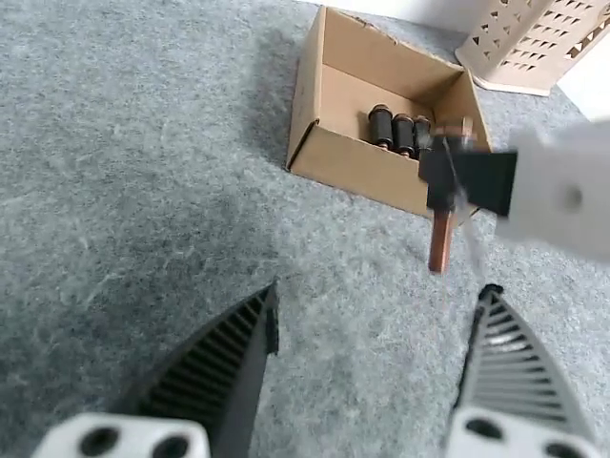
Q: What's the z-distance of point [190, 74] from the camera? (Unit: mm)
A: 327 mm.
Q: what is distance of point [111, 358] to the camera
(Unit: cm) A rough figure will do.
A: 20 cm.
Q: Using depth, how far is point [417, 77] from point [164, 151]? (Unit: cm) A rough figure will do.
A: 25 cm.
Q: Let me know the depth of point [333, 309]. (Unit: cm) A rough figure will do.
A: 26 cm.
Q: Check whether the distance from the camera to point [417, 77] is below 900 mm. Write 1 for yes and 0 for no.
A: 1
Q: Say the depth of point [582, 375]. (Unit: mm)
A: 308 mm.
